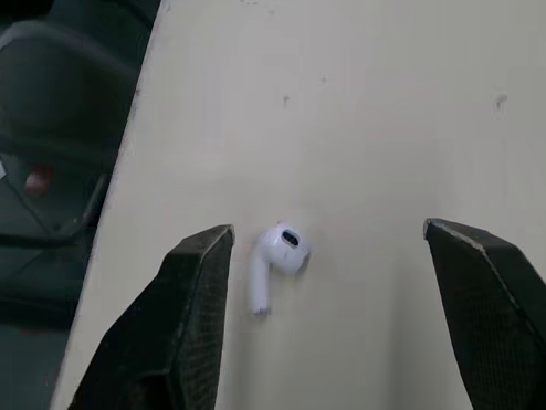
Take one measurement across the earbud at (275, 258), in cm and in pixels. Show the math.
Real size ≈ 2.8 cm
Edge pixels: (248, 292), (299, 230)
Size in the image = √((299 - 248)² + (292 - 230)²) = 80 px
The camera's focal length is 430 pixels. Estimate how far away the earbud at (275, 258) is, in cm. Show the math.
Distance from the camera = focal length · real size / size in the image = 430 · 2.8 / 80 = 15.1 cm
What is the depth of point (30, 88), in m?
0.287
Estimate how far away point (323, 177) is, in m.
0.160
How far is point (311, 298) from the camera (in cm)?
15.4
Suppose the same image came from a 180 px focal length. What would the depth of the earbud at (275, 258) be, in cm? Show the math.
Distance from the camera = focal length · real size / size in the image = 180 · 2.8 / 80 = 6.3 cm
